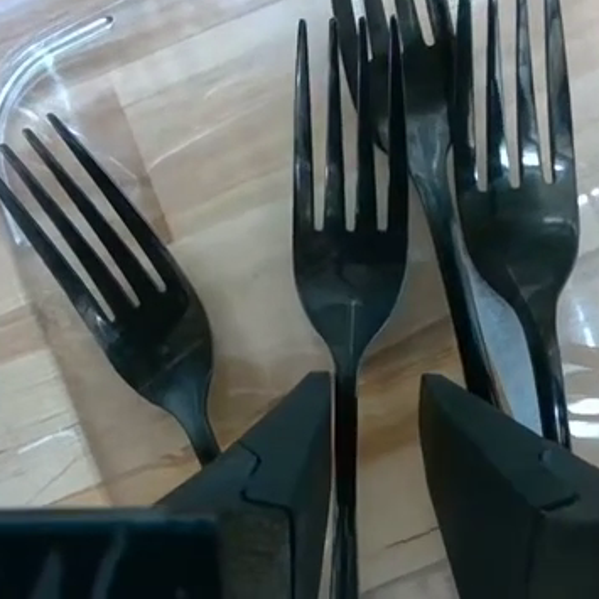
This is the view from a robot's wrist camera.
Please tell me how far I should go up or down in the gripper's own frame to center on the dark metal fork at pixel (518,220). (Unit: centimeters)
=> 3.2 up
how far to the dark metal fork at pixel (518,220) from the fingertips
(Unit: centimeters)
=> 4.6
